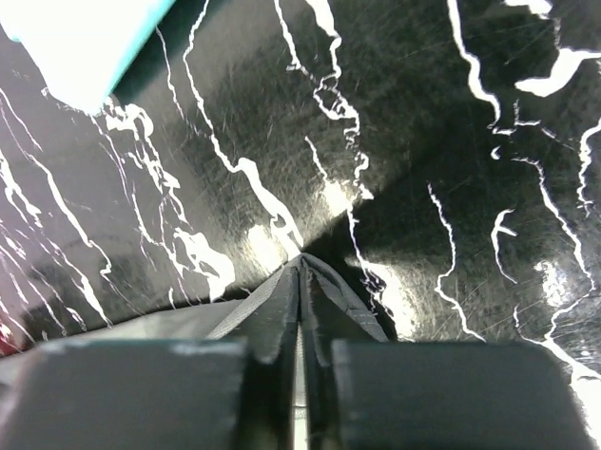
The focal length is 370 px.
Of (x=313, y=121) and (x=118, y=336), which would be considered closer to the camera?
(x=313, y=121)

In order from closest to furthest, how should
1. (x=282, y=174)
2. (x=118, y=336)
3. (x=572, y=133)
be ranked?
(x=572, y=133), (x=282, y=174), (x=118, y=336)

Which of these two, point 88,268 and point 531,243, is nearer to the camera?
point 531,243

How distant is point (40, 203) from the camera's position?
24.4 centimetres

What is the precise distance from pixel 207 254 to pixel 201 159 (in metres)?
0.051

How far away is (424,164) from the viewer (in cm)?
12.7

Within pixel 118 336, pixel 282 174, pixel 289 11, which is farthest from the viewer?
pixel 118 336

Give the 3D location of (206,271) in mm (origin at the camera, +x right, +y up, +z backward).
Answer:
(-49, -24, -197)

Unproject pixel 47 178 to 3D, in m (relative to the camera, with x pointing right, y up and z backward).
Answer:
(-0.157, 0.029, -0.229)

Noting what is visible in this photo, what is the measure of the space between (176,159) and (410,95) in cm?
11.0

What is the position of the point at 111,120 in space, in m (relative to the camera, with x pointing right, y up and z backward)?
(-0.094, 0.052, -0.185)

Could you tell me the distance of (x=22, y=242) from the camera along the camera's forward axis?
275 millimetres

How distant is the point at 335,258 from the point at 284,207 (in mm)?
31

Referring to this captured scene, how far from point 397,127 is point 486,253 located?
5.4cm

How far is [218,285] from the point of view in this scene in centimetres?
19.8

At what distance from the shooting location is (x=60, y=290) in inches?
10.94

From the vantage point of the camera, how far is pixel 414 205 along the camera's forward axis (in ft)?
0.441

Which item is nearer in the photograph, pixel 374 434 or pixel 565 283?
pixel 374 434

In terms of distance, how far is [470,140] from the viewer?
0.388 ft

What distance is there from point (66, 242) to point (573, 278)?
0.279 m

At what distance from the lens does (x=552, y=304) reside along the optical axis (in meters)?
0.126

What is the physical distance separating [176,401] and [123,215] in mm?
201

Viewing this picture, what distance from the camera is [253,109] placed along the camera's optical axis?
0.148 m
